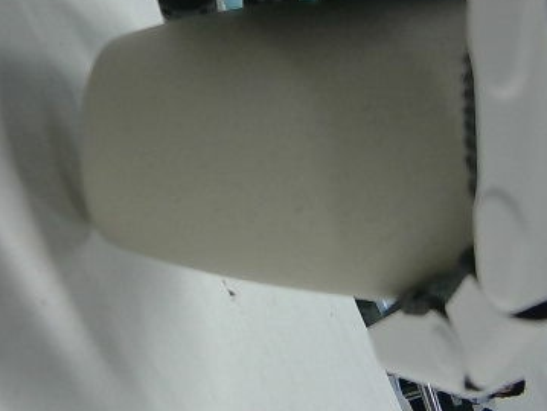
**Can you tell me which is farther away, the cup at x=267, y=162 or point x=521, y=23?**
The cup at x=267, y=162.

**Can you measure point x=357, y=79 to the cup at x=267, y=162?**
0.8 inches.

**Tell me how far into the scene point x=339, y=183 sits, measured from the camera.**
4.7 inches.

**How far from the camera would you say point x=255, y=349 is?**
11.5 inches.

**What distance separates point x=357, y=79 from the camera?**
4.6 inches.

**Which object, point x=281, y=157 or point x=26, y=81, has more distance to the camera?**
Point x=26, y=81.

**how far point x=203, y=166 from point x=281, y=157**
0.6 inches.

